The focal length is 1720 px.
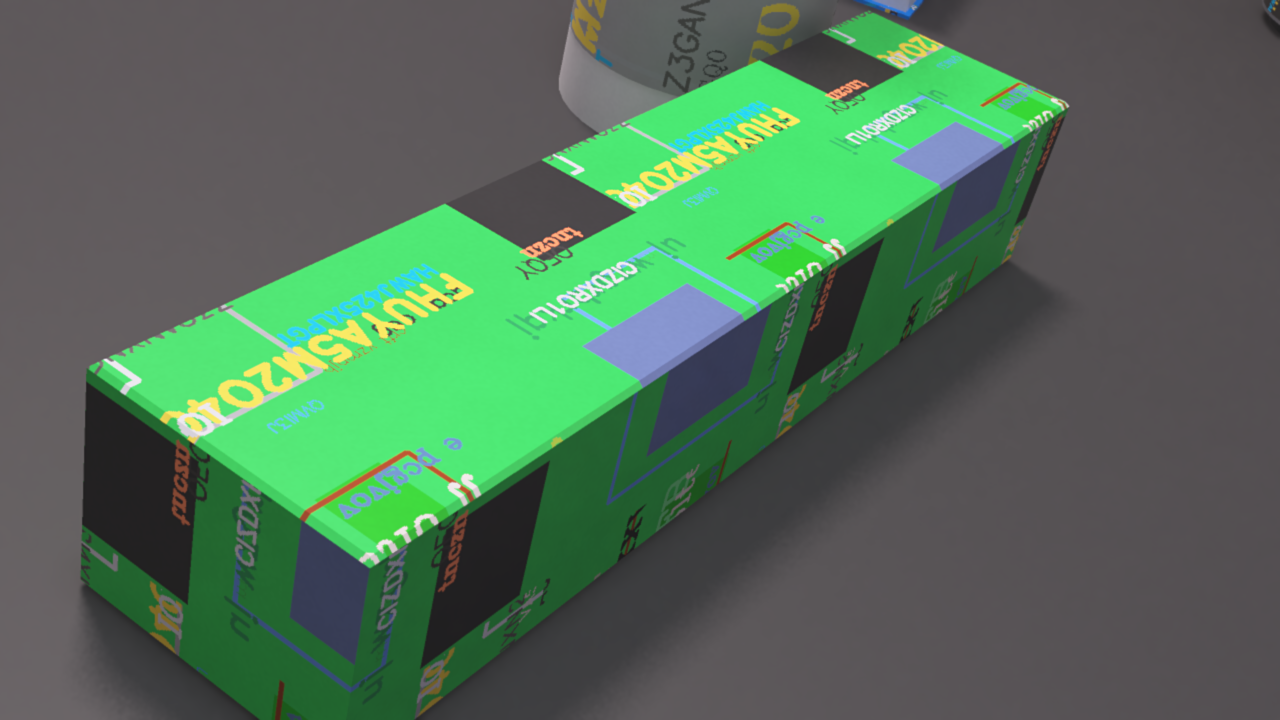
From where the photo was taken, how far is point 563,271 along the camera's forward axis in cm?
25.0

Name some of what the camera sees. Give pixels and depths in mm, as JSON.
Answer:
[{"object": "box", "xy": [540, 370], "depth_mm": 229}]

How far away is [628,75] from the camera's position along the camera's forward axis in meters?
0.358

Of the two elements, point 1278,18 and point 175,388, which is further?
point 1278,18

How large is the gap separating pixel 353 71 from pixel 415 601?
18.9 cm

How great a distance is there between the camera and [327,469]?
0.204 meters

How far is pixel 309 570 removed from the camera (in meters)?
0.200

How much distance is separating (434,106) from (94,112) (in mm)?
70

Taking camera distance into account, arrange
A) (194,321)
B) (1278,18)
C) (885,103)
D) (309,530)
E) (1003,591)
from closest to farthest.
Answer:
(309,530), (194,321), (1003,591), (885,103), (1278,18)

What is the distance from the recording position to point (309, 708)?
210 millimetres

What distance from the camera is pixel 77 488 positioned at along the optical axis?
0.246m

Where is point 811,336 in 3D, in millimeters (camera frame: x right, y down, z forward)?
(28, -4, 279)

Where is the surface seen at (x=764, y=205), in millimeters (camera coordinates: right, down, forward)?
(20, -25, 279)

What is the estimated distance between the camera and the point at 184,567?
0.215 m

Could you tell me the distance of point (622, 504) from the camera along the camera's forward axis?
0.809 ft

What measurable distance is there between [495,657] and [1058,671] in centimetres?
8.6

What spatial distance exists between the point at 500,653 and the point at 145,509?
0.053 m
